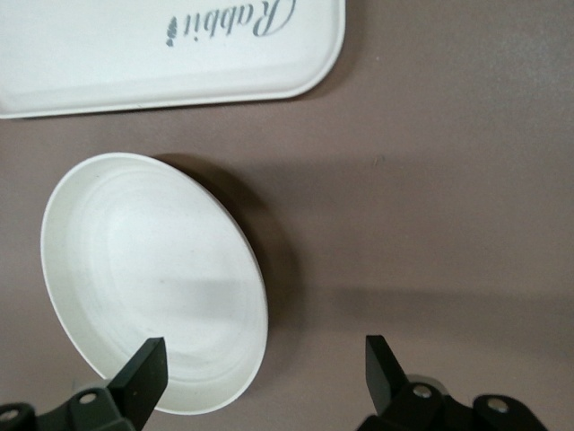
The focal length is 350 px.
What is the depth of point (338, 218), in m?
0.209
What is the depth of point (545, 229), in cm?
17.2
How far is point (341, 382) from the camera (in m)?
0.237
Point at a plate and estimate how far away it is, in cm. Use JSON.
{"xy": [152, 269], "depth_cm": 27.1}
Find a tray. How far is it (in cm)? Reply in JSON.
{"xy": [134, 54], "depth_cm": 22.7}
